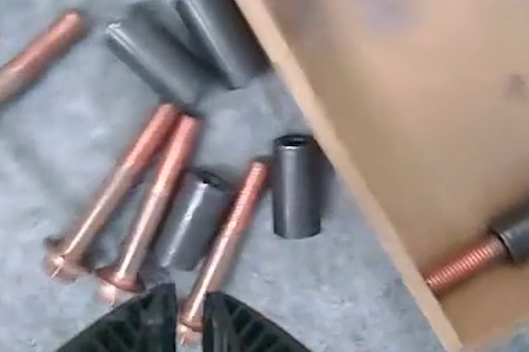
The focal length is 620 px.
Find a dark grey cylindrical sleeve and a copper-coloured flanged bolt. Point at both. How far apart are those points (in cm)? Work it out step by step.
Dark grey cylindrical sleeve: at (294, 185), depth ≈ 22.7 cm
Copper-coloured flanged bolt: at (225, 233), depth ≈ 23.7 cm
Difference in the image plane ≈ 3.1 cm
Depth difference = 23.7 - 22.7 = 1.0 cm
Total distance = √(difference in the image plane² + depth difference²) = √(3.1² + 1.0²) = 3.3 cm
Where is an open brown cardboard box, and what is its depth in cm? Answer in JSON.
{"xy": [433, 68], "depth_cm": 22.8}
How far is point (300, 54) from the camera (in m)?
0.225
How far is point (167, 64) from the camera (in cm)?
21.6
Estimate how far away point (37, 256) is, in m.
0.245
